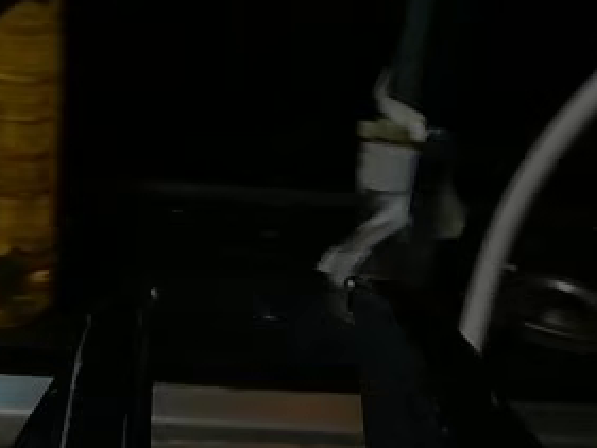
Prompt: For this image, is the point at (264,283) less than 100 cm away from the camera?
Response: Yes

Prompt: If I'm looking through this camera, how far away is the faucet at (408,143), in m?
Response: 0.409

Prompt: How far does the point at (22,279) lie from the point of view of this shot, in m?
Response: 0.411

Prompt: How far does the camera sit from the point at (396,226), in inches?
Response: 15.6

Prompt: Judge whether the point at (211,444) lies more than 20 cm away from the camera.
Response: Yes

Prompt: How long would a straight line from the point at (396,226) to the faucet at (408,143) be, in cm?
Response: 4.2

